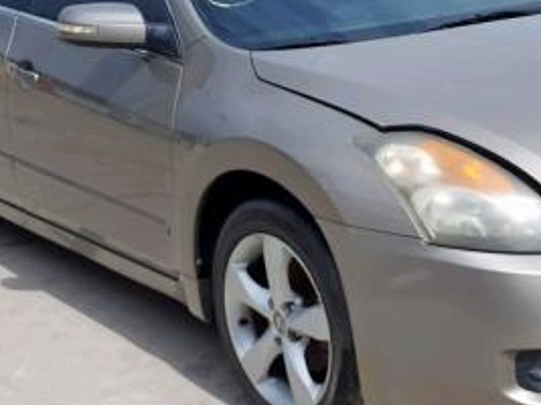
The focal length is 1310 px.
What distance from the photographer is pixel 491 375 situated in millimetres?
3246

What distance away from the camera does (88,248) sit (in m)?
4.91

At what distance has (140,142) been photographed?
14.3ft

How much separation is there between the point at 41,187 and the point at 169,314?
69cm

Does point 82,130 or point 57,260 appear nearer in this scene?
point 82,130

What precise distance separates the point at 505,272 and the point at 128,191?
1.71 m

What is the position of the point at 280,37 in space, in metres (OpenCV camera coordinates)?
(0.03, -0.52, 4.15)

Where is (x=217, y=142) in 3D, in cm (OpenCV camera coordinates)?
(-16, -18, 393)

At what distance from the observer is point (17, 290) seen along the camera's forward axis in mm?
5497

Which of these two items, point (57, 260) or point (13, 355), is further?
point (57, 260)

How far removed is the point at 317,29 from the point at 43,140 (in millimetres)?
1343

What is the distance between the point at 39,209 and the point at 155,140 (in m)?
1.10

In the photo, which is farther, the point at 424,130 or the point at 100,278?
the point at 100,278

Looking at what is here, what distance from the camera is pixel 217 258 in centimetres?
406

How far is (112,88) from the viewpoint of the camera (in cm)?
453

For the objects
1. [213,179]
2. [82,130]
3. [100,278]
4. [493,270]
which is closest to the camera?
[493,270]

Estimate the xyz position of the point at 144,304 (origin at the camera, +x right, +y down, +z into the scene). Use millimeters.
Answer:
(-489, 401, 5224)

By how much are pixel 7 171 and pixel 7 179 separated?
1.5 inches

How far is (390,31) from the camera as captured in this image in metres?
4.20

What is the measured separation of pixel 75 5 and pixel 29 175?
0.76 meters

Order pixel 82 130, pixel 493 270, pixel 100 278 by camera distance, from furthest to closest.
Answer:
1. pixel 100 278
2. pixel 82 130
3. pixel 493 270

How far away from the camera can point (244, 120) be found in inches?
152

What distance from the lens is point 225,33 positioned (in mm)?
4185
